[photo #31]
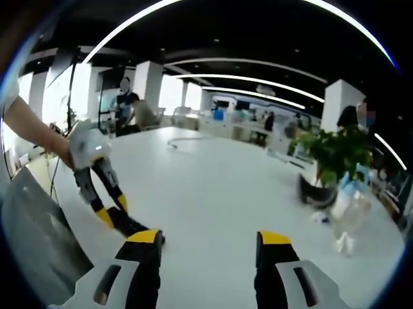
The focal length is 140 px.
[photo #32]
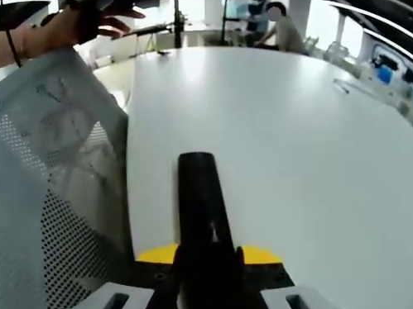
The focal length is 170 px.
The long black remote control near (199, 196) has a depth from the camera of 0.14 m.
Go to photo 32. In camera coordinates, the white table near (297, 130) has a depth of 0.23 m.
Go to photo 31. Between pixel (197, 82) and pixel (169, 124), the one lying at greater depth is pixel (197, 82).
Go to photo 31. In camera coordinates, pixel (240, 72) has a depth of 3.58 m.
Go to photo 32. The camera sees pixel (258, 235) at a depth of 0.13 m.
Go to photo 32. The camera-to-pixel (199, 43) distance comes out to 2.21 m.
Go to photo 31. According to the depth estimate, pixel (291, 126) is 2.67 m from the camera.
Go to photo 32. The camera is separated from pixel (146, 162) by 0.18 m.
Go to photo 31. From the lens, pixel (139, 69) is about 2.81 m away.
